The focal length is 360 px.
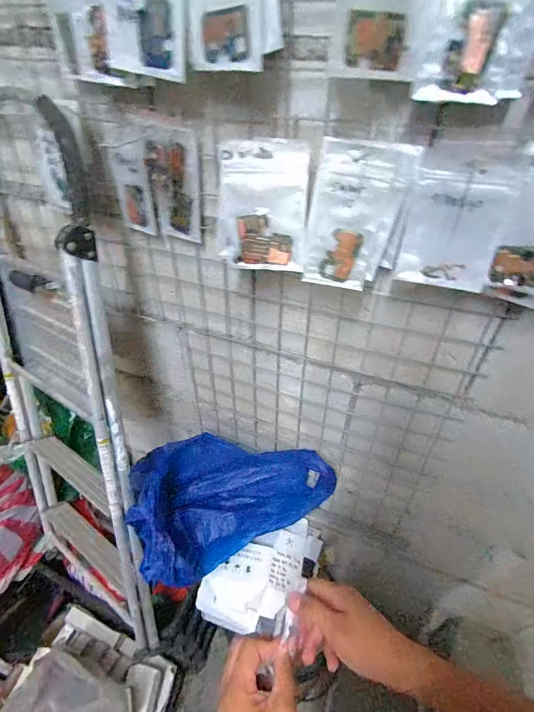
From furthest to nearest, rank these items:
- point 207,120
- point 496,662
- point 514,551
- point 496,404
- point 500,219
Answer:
point 496,662
point 514,551
point 496,404
point 207,120
point 500,219

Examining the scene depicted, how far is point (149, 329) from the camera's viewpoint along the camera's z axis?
0.835 meters

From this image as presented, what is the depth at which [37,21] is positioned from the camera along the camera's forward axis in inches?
20.34

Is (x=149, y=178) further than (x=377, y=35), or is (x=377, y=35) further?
(x=149, y=178)

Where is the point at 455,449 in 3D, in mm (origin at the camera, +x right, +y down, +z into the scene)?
(366, 182, 701)

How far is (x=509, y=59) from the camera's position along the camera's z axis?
13.40 inches

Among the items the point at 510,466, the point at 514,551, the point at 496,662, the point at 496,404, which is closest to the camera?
the point at 496,404

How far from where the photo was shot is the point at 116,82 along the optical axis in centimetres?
47.7

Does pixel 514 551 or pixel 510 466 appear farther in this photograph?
pixel 514 551

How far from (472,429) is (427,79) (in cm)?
55.0

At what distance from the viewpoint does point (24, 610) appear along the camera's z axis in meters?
1.281

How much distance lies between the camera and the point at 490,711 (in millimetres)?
338

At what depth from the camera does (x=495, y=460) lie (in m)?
0.684

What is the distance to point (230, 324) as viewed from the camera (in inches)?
28.75

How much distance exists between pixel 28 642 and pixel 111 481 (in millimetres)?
1095

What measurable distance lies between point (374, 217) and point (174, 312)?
478mm

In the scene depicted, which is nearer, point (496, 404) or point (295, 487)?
point (496, 404)

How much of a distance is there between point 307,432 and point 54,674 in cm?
102.7

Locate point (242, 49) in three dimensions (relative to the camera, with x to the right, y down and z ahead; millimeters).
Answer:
(-27, -332, 391)

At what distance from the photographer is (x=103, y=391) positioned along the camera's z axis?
0.649 metres

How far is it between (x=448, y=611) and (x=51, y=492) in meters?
1.187

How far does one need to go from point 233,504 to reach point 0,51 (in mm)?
941

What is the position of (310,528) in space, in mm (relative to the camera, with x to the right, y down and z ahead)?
(125, 498, 1041)
